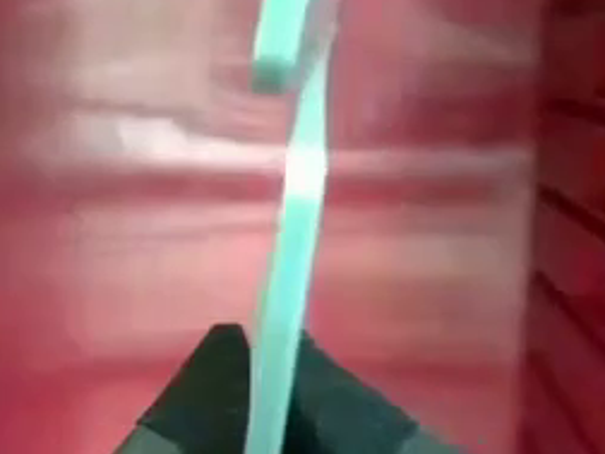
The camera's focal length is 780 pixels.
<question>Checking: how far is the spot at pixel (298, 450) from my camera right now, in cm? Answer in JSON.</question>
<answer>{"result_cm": 8.0}</answer>
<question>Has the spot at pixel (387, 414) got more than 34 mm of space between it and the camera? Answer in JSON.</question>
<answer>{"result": true}</answer>
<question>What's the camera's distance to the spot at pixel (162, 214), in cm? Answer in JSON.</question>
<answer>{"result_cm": 26.1}</answer>
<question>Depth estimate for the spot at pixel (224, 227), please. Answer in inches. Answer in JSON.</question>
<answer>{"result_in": 10.3}</answer>
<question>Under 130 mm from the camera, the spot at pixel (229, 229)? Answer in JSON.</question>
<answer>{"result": false}</answer>
